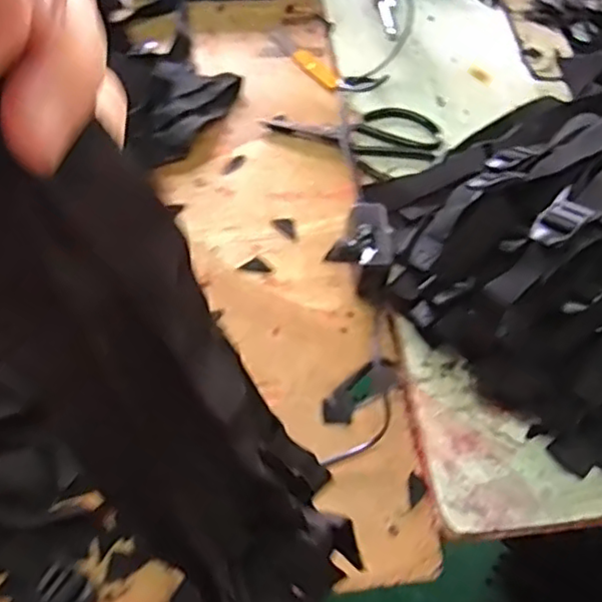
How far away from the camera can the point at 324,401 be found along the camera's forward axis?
54.0 centimetres

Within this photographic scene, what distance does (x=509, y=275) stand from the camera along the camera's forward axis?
1.582ft

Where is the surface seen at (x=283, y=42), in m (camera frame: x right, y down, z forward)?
(-0.019, -0.283, 0.731)

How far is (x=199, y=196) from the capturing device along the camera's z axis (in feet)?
2.08

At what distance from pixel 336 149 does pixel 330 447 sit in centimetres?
31.5

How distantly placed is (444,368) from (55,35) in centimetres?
46.6

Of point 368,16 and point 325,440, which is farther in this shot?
point 368,16

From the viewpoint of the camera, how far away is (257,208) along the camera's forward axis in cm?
63.5

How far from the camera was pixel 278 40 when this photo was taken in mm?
729

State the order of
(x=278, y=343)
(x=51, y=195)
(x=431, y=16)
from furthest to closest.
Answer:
(x=431, y=16), (x=278, y=343), (x=51, y=195)

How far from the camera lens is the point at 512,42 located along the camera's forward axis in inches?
30.40

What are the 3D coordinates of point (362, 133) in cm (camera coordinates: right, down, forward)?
(6.3, -17.0, 67.4)

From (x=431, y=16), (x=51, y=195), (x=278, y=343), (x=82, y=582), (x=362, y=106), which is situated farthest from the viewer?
(x=431, y=16)

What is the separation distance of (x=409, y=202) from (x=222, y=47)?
0.973 feet

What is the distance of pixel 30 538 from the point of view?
46.1 cm

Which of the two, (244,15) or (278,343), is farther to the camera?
(244,15)

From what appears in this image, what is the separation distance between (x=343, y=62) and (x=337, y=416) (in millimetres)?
417

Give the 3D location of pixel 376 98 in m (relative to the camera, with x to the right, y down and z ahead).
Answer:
(0.079, -0.212, 0.697)

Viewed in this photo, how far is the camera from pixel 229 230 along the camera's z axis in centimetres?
61.7

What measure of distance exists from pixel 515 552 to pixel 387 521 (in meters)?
0.82

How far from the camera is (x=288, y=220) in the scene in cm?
62.7

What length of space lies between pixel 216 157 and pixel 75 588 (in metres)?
0.42

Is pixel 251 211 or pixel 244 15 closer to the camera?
pixel 251 211
